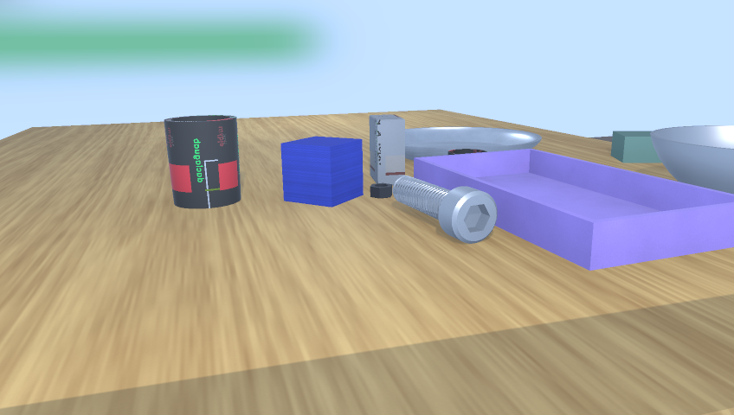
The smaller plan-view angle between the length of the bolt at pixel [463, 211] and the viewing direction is 24°.
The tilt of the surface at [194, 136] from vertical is 0°.
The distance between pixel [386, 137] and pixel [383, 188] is 5.6 cm.
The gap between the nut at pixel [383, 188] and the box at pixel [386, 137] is 2.7 cm.
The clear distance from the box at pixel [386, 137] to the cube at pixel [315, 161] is 3.3 cm.
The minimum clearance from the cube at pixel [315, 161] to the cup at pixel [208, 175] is 3.3 cm.
